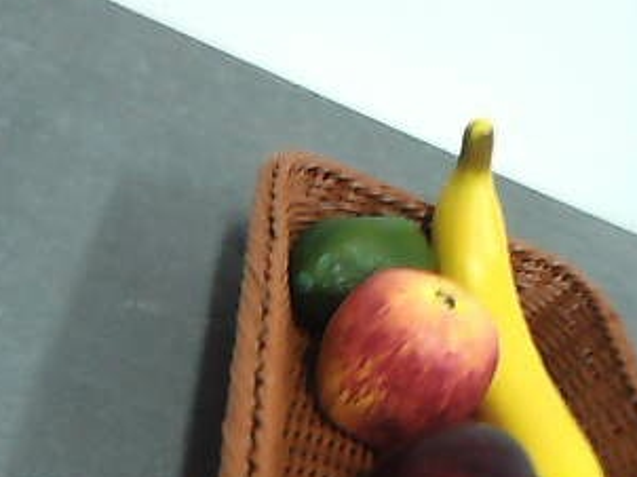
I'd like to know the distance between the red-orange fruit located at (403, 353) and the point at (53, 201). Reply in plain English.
I get 19.9 centimeters.
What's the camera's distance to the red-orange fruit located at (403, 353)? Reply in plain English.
About 35.9 centimeters from the camera.
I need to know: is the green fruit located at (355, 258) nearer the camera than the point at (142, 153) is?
Yes
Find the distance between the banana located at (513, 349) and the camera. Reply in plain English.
The camera is 42.4 centimeters from the banana located at (513, 349).
